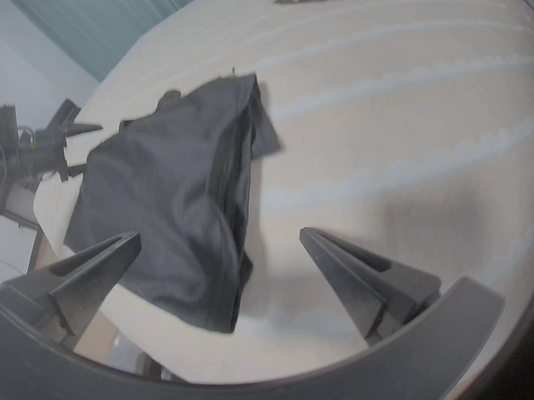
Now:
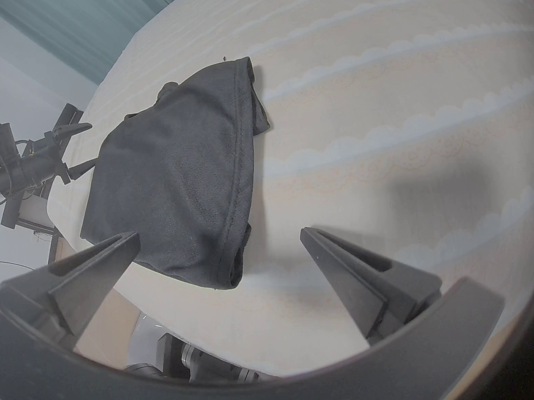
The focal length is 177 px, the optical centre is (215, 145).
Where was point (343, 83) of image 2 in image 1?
[363, 110]
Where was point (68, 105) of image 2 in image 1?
[67, 100]
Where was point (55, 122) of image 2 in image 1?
[52, 115]
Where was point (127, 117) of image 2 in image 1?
[123, 123]
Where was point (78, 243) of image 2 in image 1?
[61, 249]
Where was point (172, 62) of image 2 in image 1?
[176, 68]
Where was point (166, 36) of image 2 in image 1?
[172, 41]
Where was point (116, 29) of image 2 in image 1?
[123, 29]
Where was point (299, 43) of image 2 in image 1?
[315, 61]
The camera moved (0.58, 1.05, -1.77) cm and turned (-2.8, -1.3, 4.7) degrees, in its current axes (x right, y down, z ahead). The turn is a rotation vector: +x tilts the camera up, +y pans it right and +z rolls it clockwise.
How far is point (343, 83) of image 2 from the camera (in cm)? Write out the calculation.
Match in image 1: (363, 110)
Lens distortion: too large to triangulate
Depth by eye ≈ 12.2 cm
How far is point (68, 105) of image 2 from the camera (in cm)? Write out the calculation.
Match in image 1: (67, 100)
Lens distortion: too large to triangulate
Depth by eye ≈ 182.9 cm
